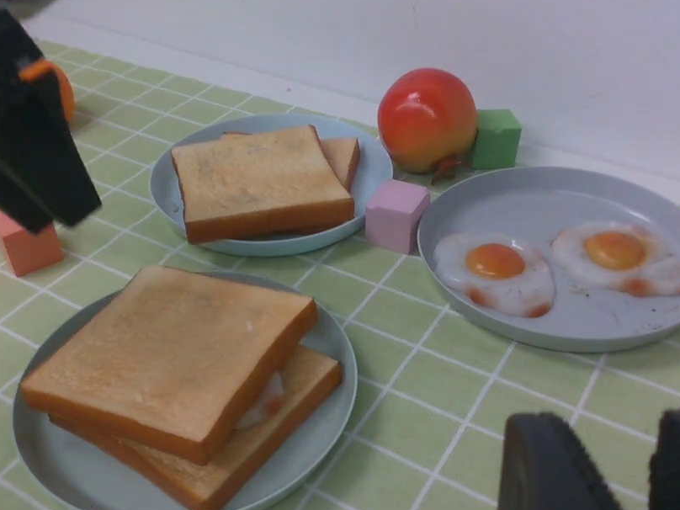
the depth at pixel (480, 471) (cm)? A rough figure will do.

Approximately 40cm

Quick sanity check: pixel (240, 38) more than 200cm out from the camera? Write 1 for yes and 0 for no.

0

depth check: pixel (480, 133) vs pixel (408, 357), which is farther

Pixel (480, 133)

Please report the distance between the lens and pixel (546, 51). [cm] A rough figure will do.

Approximately 62cm

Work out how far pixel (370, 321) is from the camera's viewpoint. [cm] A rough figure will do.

Approximately 49cm

